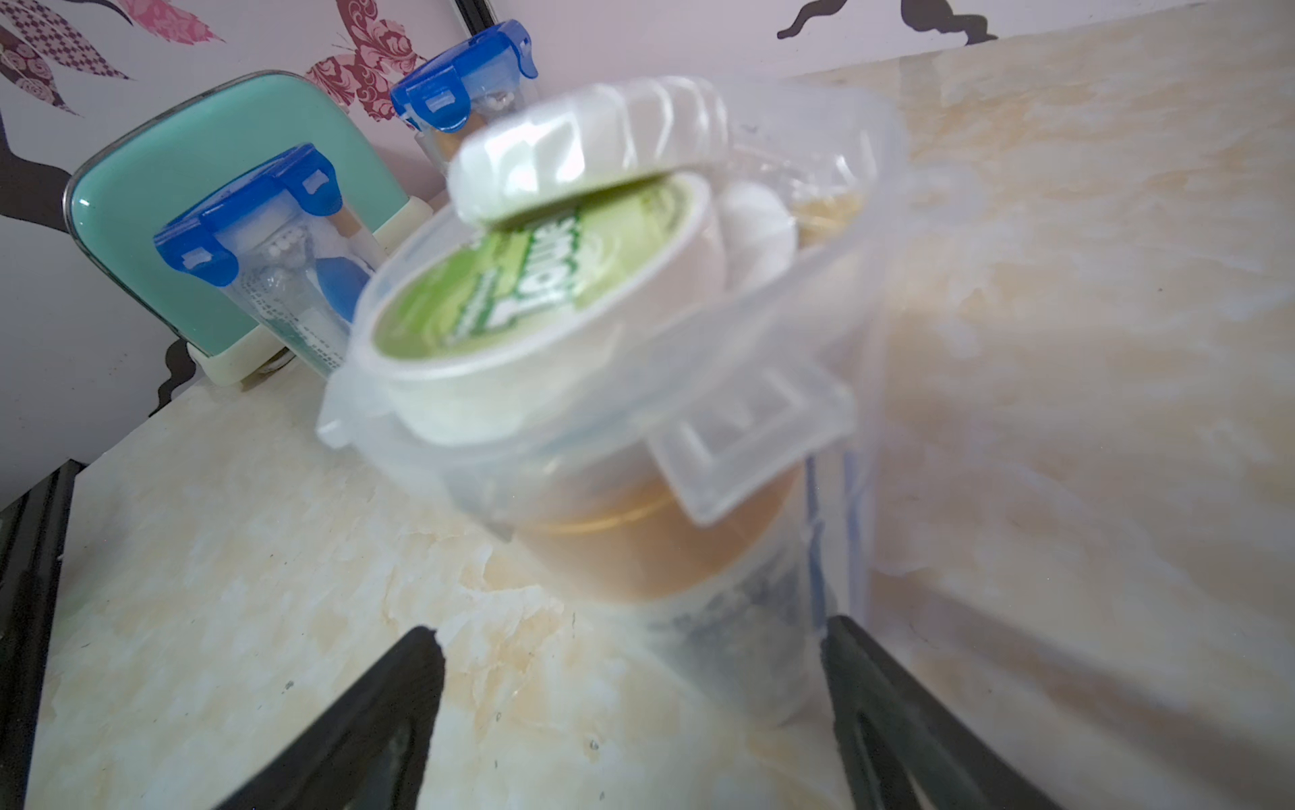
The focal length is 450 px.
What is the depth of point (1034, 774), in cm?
11.2
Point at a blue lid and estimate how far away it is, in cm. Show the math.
Location: (434, 94)
Edge pixels: (404, 119), (530, 41)
Size in pixels = sqrt((530 - 404)^2 + (119 - 41)^2) = 148 px
True size ≈ 8.9 cm
Depth = focal length * true size / size in pixels = 450 * 8.9 / 148 = 27.1 cm
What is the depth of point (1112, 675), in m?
0.118
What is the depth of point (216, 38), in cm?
51.5
